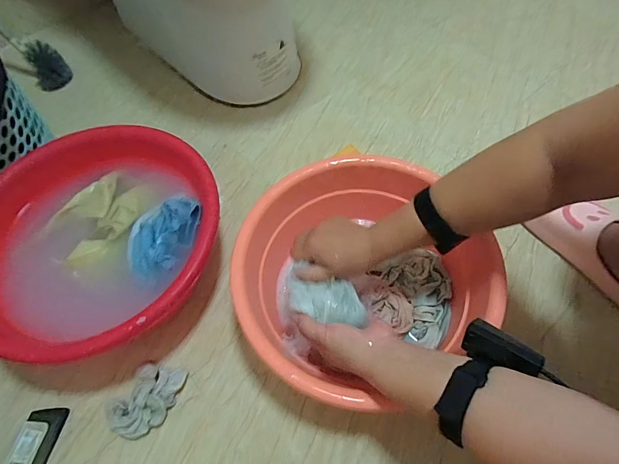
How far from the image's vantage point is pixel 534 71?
798 mm

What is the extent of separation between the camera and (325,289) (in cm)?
45.9

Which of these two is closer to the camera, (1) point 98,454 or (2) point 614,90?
(2) point 614,90

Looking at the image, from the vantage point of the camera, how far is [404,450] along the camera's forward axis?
486 mm

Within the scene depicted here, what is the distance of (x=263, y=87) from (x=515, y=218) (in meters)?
0.568

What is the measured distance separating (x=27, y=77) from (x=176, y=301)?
29.41 inches

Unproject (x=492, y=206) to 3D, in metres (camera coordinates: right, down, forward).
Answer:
(0.187, -0.026, 0.378)

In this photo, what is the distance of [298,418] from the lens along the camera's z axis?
0.503 metres

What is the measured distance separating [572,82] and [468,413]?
0.769m

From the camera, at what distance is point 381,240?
43.2 centimetres

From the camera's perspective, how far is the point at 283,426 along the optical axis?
49.5 cm

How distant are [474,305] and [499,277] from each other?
0.054 meters

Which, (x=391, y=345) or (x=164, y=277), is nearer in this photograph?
(x=391, y=345)

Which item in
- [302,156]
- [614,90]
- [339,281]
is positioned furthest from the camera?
[302,156]

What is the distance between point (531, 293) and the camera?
58.0cm

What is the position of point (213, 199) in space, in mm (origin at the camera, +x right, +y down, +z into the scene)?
(-137, -46, 527)

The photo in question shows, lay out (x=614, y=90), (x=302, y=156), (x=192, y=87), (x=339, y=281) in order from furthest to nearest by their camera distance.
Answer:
1. (x=192, y=87)
2. (x=302, y=156)
3. (x=339, y=281)
4. (x=614, y=90)

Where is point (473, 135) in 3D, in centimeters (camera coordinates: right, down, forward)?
(31.5, -18.6, 70.9)

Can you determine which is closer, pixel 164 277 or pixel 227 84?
pixel 164 277

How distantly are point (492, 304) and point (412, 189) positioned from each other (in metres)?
0.203

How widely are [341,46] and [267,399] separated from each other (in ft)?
2.510

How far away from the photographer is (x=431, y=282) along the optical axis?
0.542m

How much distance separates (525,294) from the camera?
0.581 m
